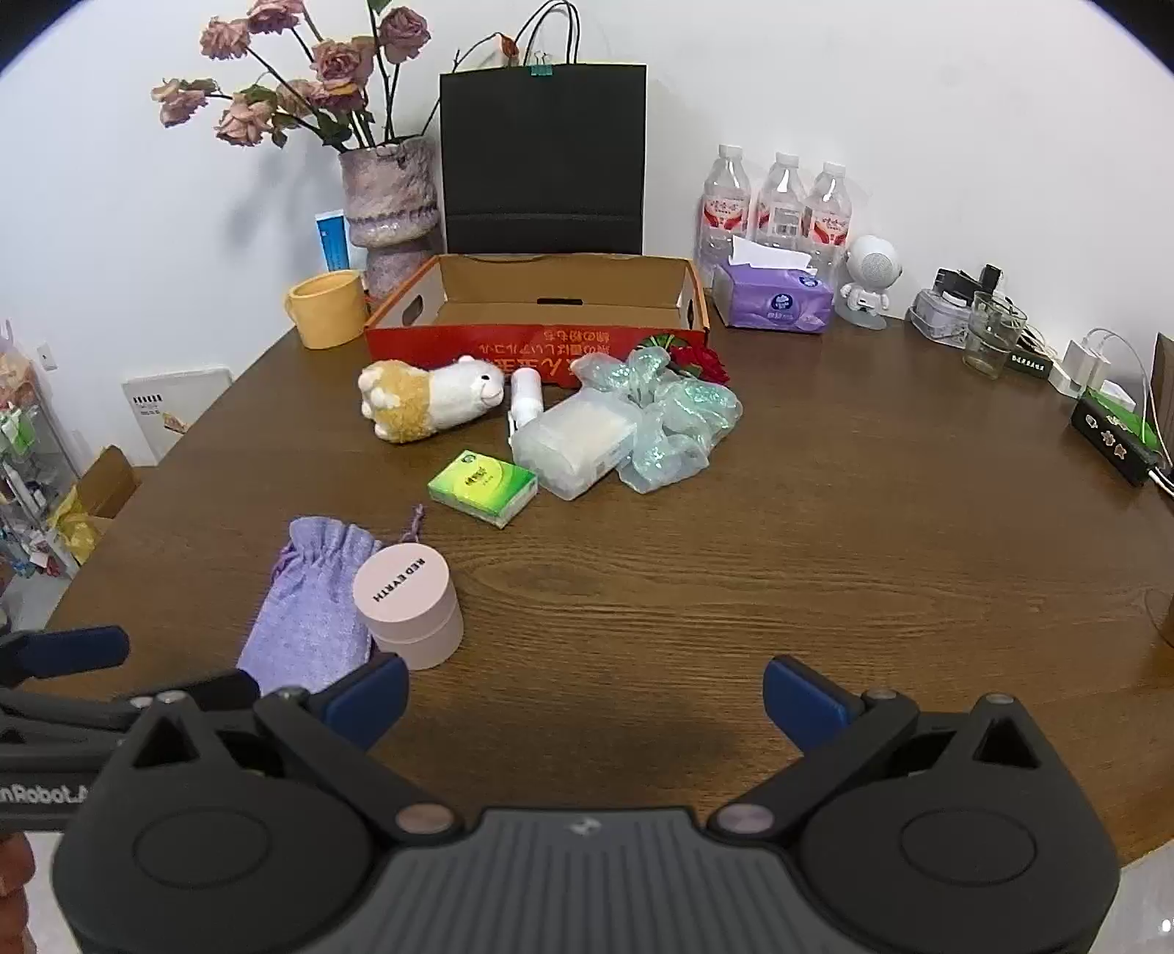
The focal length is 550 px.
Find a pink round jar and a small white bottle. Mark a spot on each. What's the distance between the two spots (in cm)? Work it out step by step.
Pink round jar: pixel (409, 610), depth ~ 27.1 cm
Small white bottle: pixel (525, 393), depth ~ 46.3 cm
Gap across the image ~ 16.4 cm
Depth gap = 46.3 - 27.1 = 19.2 cm
Distance = sqrt(gap across the image**2 + depth gap**2) = sqrt(16.4**2 + 19.2**2) = 25.3 cm
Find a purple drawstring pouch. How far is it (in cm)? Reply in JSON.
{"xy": [309, 617], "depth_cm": 29.4}
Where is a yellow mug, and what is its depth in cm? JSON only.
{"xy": [327, 309], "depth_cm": 57.6}
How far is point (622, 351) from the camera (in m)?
0.479
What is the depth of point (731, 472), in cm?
42.9
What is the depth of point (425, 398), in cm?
42.9
